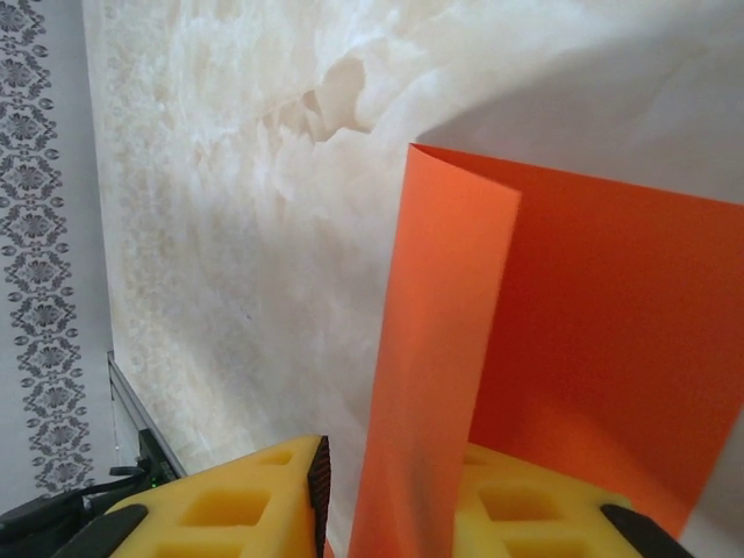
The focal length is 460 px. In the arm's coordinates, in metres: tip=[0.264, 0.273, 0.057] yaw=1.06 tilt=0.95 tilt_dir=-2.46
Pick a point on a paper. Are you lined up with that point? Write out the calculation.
Paper: pixel (581, 349)
Where the gripper would land, going straight down: (502, 405)
Error right in the image ≈ 0.019 m
Error up in the image ≈ 0.019 m
Image right, in the arm's axes = (cos(yaw), sin(yaw)) = (cos(1.06), sin(1.06)) = (0.489, 0.872)
Image up, in the arm's axes = (-sin(yaw), cos(yaw)) = (-0.872, 0.489)
Move = error right * image right + error up * image up = 0.019 * (0.489, 0.872) + 0.019 * (-0.872, 0.489) = (-0.007, 0.026) m
Goal = tip + move = (0.264, 0.273) + (-0.007, 0.026) = (0.257, 0.299) m
Length of the move = sqrt((-0.007)^2 + 0.026^2) = 0.027 m
Lined up (within 0.02 m)? 0.027 >= 0.02, so no
